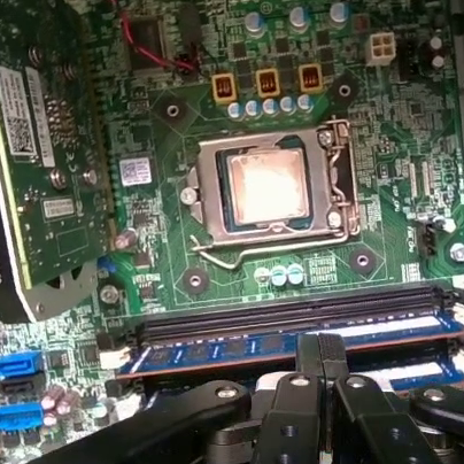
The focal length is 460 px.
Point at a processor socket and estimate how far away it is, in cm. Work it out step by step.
Pixel: (273, 186)
Edge pixels: (190, 207), (355, 180)
Size in the image = sqrt((355 - 190)^2 + (207 - 180)^2) = 167 px
Real size: about 7.3 cm
Depth = focal length * real size / size in the image = 460 * 7.3 / 167 = 20.1 cm
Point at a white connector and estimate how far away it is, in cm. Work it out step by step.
Pixel: (380, 43)
Edge pixels: (380, 32), (380, 66)
Size in the image = 66 - 32 = 34 px
Real size: about 1.3 cm
Depth = focal length * real size / size in the image = 460 * 1.3 / 34 = 17.6 cm
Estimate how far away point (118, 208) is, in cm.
20.0
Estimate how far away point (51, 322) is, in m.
0.20
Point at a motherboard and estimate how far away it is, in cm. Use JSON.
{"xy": [223, 108], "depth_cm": 19.7}
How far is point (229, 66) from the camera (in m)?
0.20
